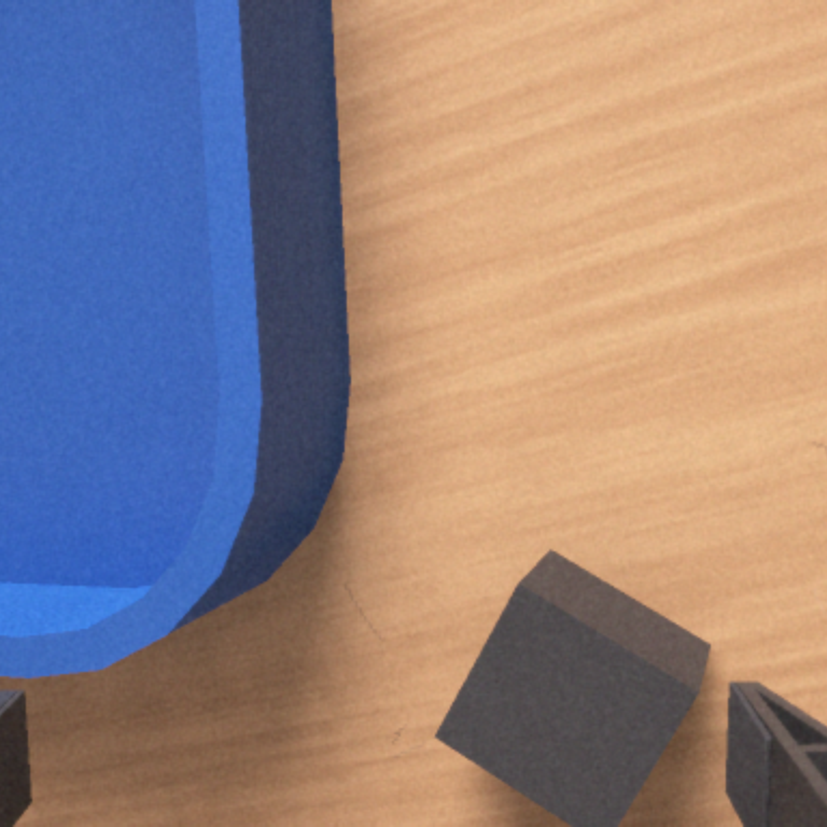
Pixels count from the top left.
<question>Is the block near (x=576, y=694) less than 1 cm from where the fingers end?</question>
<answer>No.</answer>
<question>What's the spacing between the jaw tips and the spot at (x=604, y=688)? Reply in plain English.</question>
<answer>Looks like 3.6 cm.</answer>
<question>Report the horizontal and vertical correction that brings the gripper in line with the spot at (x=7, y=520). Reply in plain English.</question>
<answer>Move the gripper 7.8 cm left and 1.3 cm up.</answer>
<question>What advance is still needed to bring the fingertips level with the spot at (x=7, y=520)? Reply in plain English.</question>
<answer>7.3 cm more.</answer>
